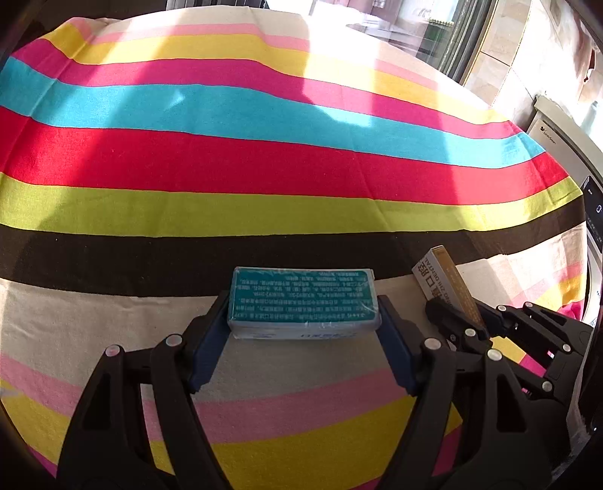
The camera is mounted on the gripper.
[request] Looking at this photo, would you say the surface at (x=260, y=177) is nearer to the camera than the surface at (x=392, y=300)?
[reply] No.
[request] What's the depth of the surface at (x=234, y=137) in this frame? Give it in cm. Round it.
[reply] Approx. 19 cm.
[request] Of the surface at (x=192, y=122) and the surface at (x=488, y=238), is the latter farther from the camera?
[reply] Yes.
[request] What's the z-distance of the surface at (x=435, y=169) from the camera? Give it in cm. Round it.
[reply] Approx. 27 cm.
